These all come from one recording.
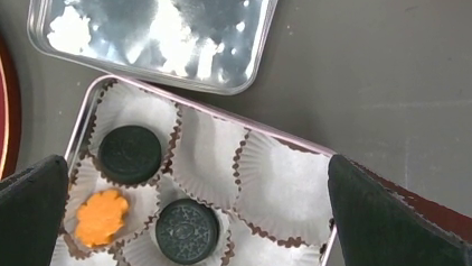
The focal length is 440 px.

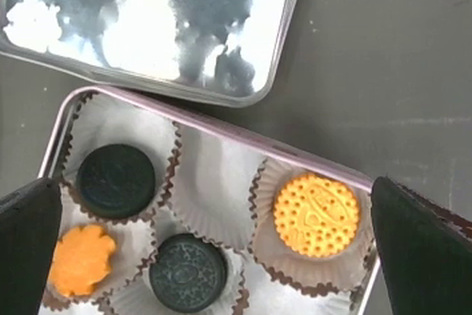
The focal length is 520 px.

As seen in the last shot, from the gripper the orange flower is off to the left.
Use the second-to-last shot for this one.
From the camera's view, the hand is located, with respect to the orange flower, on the right.
